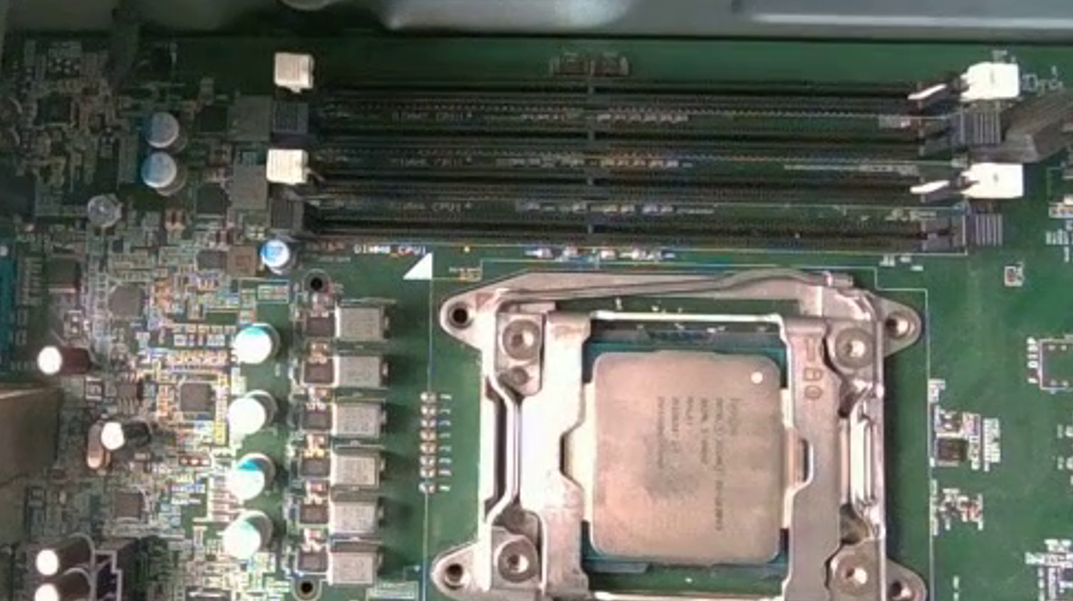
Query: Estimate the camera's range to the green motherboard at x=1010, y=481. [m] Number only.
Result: 0.183
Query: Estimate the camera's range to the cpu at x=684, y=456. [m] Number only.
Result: 0.179
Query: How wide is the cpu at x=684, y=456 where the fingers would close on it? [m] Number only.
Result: 0.044
